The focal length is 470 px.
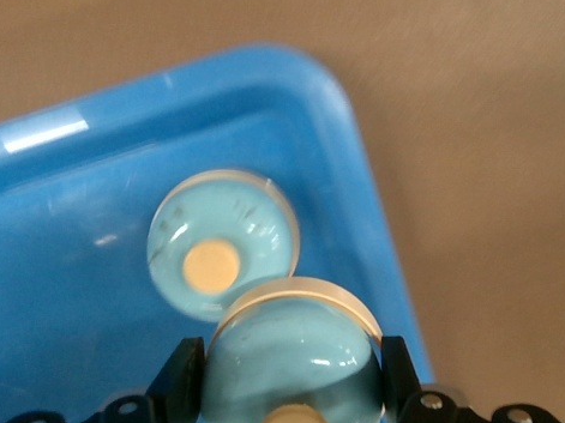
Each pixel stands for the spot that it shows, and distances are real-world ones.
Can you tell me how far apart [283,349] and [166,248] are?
0.066m

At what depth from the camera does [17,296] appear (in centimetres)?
22.4

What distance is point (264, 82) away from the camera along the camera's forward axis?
17.5 centimetres

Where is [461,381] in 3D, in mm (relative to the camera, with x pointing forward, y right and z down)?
(225, 88, 84)

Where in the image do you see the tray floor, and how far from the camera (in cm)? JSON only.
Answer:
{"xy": [43, 294], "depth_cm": 22.3}

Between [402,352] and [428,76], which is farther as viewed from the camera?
[428,76]

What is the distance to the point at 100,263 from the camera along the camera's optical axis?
21.9 centimetres

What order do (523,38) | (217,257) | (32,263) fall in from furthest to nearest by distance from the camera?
(32,263)
(523,38)
(217,257)

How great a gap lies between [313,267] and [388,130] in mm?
71

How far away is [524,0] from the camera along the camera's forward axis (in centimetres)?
19.2

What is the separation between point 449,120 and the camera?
202 millimetres

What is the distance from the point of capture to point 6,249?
220 millimetres

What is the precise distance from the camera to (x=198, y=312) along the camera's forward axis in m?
0.186

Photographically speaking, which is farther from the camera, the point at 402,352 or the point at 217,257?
the point at 217,257

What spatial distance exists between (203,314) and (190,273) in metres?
0.022

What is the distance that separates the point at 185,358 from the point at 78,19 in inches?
5.94

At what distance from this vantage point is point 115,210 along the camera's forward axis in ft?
0.704

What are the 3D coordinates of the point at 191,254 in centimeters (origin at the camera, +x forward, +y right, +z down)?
(17.2, -3.3, 1.5)

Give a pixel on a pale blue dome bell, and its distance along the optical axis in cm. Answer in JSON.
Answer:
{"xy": [283, 360], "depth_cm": 13.7}
